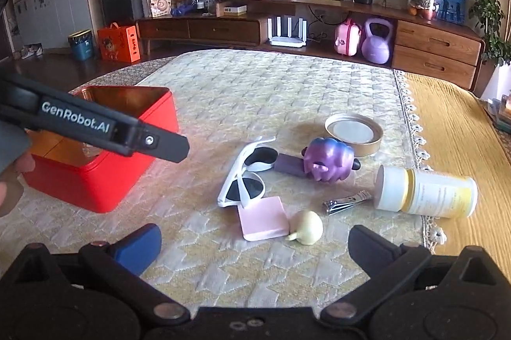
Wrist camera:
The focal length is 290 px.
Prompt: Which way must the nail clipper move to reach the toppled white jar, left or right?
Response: Right

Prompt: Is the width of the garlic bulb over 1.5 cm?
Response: Yes

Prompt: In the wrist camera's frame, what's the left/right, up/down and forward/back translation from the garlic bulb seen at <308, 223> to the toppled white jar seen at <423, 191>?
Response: Right: 11.1 cm, up: 2.4 cm and back: 0.2 cm

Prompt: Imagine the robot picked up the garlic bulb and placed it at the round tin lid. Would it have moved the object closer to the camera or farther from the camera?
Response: Farther

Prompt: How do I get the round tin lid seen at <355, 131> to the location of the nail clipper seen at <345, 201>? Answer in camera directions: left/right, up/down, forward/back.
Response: Left: 3.7 cm, down: 7.7 cm and back: 7.8 cm

